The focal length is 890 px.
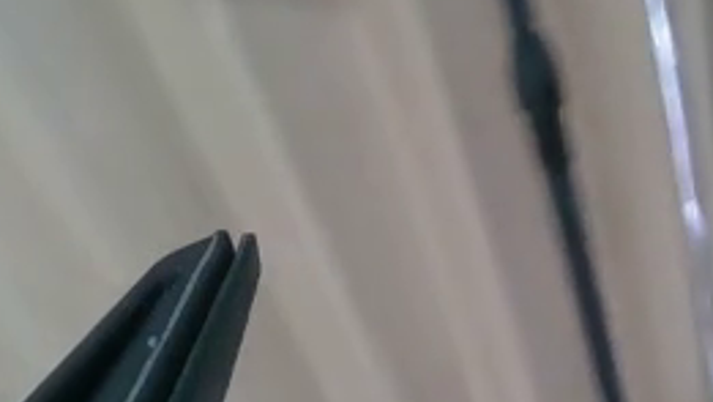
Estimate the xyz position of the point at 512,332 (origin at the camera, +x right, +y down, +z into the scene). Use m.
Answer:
(0.184, 0.155, 1.037)

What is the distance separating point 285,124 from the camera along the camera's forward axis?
3.167 feet

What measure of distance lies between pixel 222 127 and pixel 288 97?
87mm

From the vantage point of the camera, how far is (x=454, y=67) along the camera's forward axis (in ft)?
2.88

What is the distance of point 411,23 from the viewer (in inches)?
34.04

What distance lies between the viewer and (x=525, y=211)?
3.156 feet

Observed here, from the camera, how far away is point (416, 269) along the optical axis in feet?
3.46

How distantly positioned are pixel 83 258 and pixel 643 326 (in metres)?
0.68

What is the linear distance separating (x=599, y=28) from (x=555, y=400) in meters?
0.48

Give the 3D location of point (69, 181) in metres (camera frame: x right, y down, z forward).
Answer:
(-0.314, -0.017, 1.075)

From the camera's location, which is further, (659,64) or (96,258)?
(96,258)

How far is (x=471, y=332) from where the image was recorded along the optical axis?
3.521ft

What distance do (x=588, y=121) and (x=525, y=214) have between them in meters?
0.12

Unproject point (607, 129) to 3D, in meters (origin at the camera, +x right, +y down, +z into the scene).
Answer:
(0.259, -0.074, 0.906)

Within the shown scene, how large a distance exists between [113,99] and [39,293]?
1.044 ft

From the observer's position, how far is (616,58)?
86.6 cm

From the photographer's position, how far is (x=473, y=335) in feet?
3.53

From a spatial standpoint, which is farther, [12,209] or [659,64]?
[12,209]

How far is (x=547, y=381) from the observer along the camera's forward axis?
1080 mm

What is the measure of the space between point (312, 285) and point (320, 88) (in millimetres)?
256
